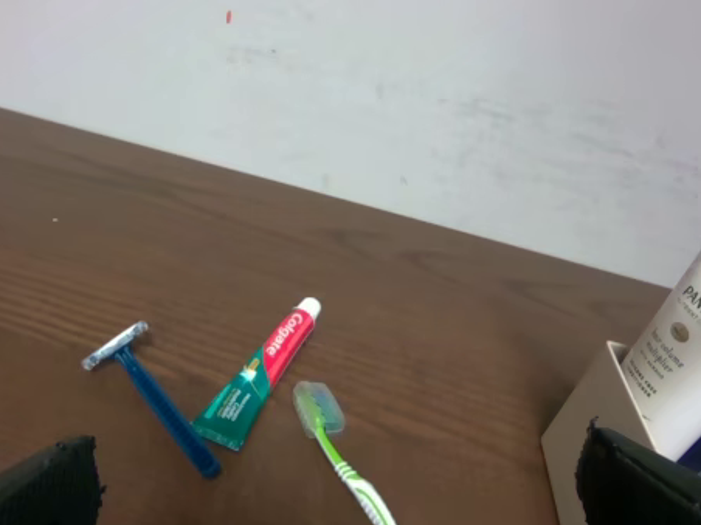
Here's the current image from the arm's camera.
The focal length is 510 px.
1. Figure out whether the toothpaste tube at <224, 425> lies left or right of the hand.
Left.
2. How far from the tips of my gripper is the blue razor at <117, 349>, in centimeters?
Approx. 26.9 cm.
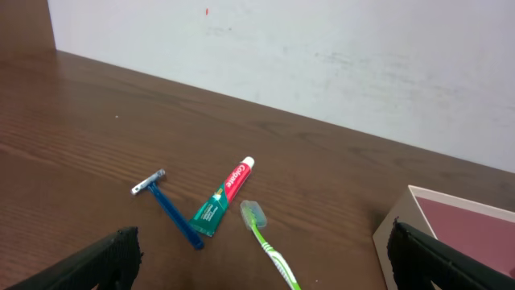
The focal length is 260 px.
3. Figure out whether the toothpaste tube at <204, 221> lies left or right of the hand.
Left.
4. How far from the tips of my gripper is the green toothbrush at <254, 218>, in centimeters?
Approx. 22.2 cm.
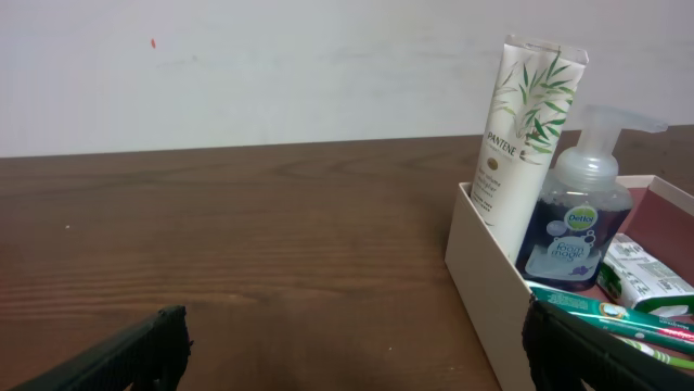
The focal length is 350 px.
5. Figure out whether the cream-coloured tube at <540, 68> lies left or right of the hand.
Right.
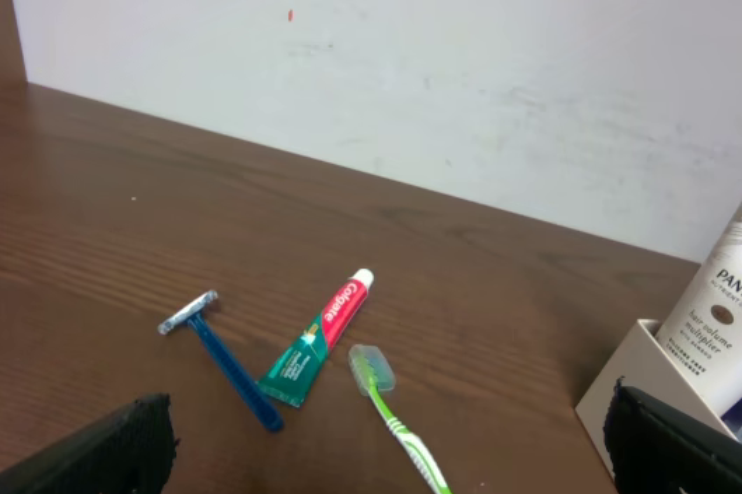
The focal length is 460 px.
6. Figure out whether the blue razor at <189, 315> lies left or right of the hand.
Left.
